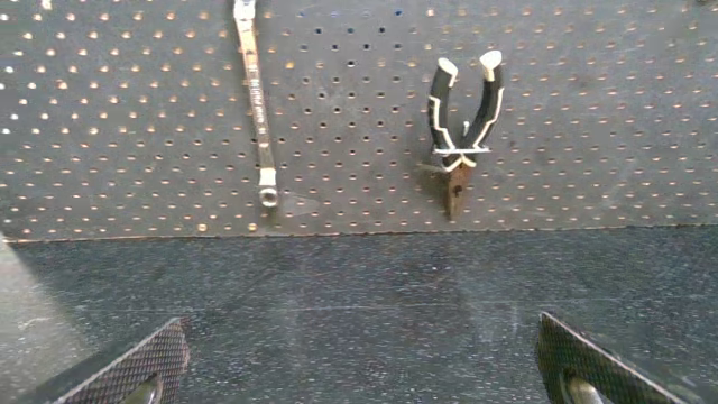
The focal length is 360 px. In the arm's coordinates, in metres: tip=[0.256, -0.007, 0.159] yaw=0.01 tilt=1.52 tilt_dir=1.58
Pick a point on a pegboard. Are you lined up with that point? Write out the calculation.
Pegboard: pixel (128, 144)
Where the gripper would land if it went straight down: below the picture
Gap right in the picture ≈ -0.221 m
Gap up in the picture ≈ 0.235 m
Picture right, in the arm's axes = (cos(yaw), sin(yaw)) = (cos(0.01), sin(0.01)) = (1.000, 0.010)
Picture up, in the arm's axes = (-sin(yaw), cos(yaw)) = (-0.010, 1.000)
Move = gap right · picture right + gap up · picture up = -0.221 · (1.000, 0.010) + 0.235 · (-0.010, 1.000) = (-0.223, 0.233) m
New position = tip + move = (0.256, -0.007) + (-0.223, 0.233) = (0.033, 0.226) m
Length of the move = √((-0.223)² + 0.233²) = 0.323 m
Lined up (within 0.02 m)? 0.323 ≥ 0.02, so no
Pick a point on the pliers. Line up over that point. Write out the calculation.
Pliers: pixel (457, 149)
Where the gripper would land if it went straight down: below the picture
Gap right in the picture ≈ 0.075 m
Gap up in the picture ≈ 0.230 m
Picture right, in the arm's axes = (cos(yaw), sin(yaw)) = (cos(0.01), sin(0.01)) = (1.000, 0.010)
Picture up, in the arm's axes = (-sin(yaw), cos(yaw)) = (-0.010, 1.000)
Move = gap right · picture right + gap up · picture up = 0.075 · (1.000, 0.010) + 0.230 · (-0.010, 1.000) = (0.073, 0.231) m
New position = tip + move = (0.256, -0.007) + (0.073, 0.231) = (0.329, 0.224) m
Length of the move = √(0.073² + 0.231²) = 0.242 m
Already lined up (within 0.02 m)? 0.242 ≥ 0.02, so no
